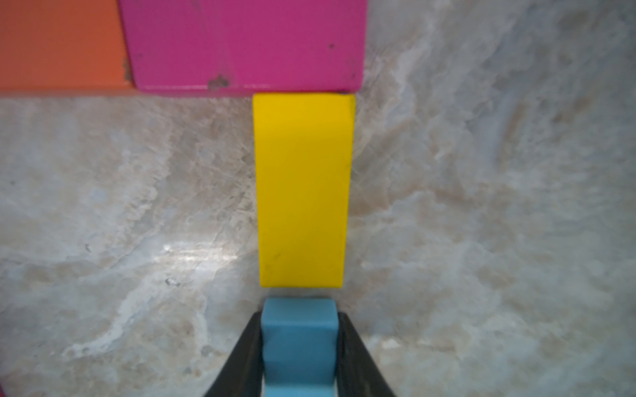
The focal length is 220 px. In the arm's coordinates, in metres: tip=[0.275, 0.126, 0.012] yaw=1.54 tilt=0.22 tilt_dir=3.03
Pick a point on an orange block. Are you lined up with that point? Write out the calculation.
Orange block: at (58, 45)
Going straight down, the gripper lands at: (305, 325)
Offset right in the picture ≈ -0.067 m
Offset up in the picture ≈ 0.094 m
Picture right, in the arm's axes = (cos(yaw), sin(yaw)) = (cos(1.54), sin(1.54)) = (0.031, 1.000)
Picture up, in the arm's axes = (-sin(yaw), cos(yaw)) = (-1.000, 0.031)
Move = offset right × picture right + offset up × picture up = -0.067 × (0.031, 1.000) + 0.094 × (-1.000, 0.031) = (-0.096, -0.064) m
Target = tip + move = (0.275, 0.126) + (-0.096, -0.064) = (0.179, 0.062) m
Distance to move = √((-0.096)² + (-0.064)²) = 0.115 m
Lined up (within 0.02 m)? 0.115 ≥ 0.02, so no
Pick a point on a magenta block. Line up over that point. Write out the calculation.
Magenta block: at (240, 45)
Going straight down, the gripper lands at: (305, 325)
Offset right in the picture ≈ -0.019 m
Offset up in the picture ≈ 0.094 m
Picture right, in the arm's axes = (cos(yaw), sin(yaw)) = (cos(1.54), sin(1.54)) = (0.031, 1.000)
Picture up, in the arm's axes = (-sin(yaw), cos(yaw)) = (-1.000, 0.031)
Move = offset right × picture right + offset up × picture up = -0.019 × (0.031, 1.000) + 0.094 × (-1.000, 0.031) = (-0.095, -0.016) m
Target = tip + move = (0.275, 0.126) + (-0.095, -0.016) = (0.180, 0.110) m
Distance to move = √((-0.095)² + (-0.016)²) = 0.096 m
Lined up already (within 0.02 m)? 0.096 ≥ 0.02, so no
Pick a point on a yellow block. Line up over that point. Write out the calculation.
Yellow block: at (302, 189)
Going straight down, the gripper lands at: (305, 325)
Offset right in the picture ≈ -0.003 m
Offset up in the picture ≈ 0.058 m
Picture right, in the arm's axes = (cos(yaw), sin(yaw)) = (cos(1.54), sin(1.54)) = (0.031, 1.000)
Picture up, in the arm's axes = (-sin(yaw), cos(yaw)) = (-1.000, 0.031)
Move = offset right × picture right + offset up × picture up = -0.003 × (0.031, 1.000) + 0.058 × (-1.000, 0.031) = (-0.058, -0.001) m
Target = tip + move = (0.275, 0.126) + (-0.058, -0.001) = (0.217, 0.125) m
Distance to move = √((-0.058)² + (-0.001)²) = 0.058 m
Lined up already (within 0.02 m)? 0.058 ≥ 0.02, so no
